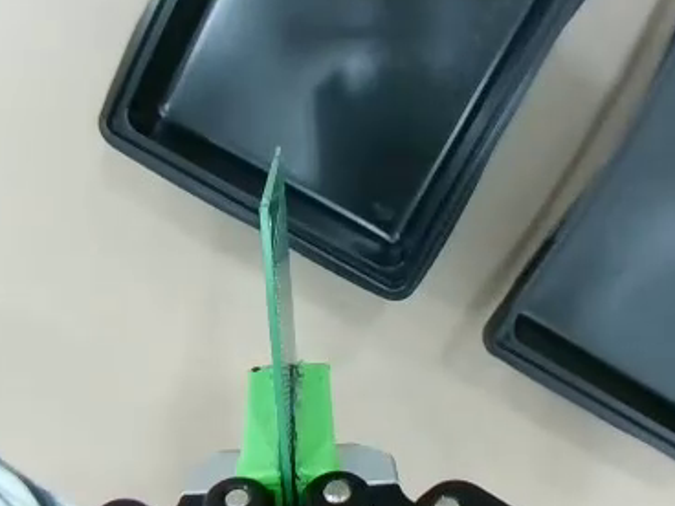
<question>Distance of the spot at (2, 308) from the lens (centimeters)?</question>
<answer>Approximately 31.2 centimeters</answer>
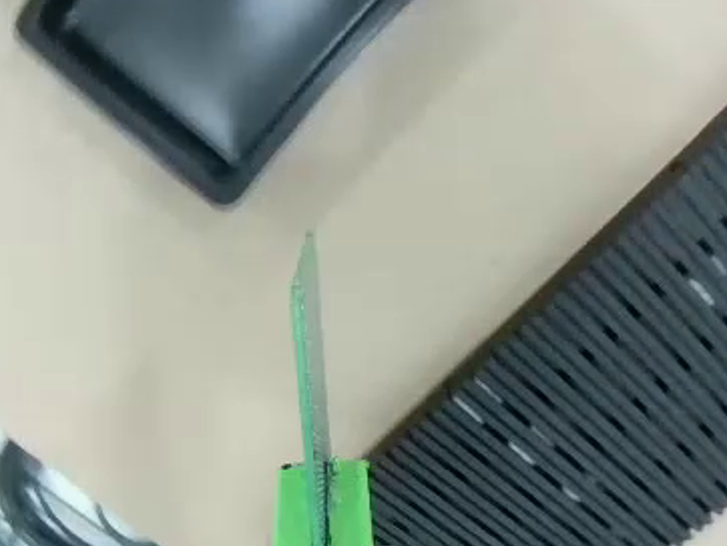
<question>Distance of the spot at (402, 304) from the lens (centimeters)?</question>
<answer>Approximately 36.9 centimeters</answer>
